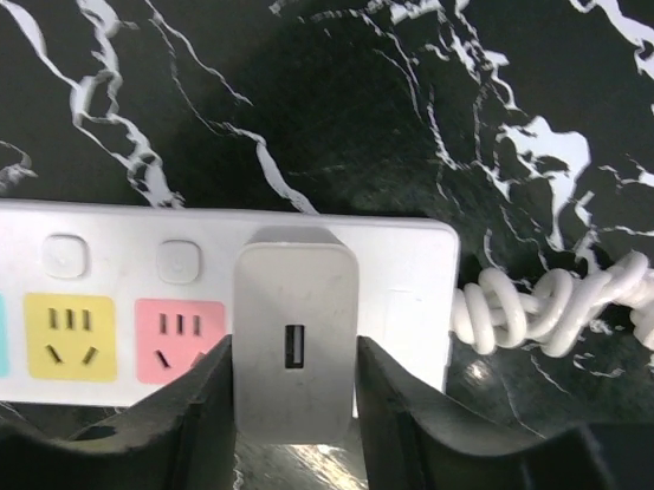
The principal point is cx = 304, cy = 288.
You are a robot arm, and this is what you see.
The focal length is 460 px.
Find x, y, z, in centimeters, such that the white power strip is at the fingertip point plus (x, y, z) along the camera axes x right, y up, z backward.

-9.3, 1.3, -2.8

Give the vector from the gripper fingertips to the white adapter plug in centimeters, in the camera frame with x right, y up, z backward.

0.0, 2.3, 3.1

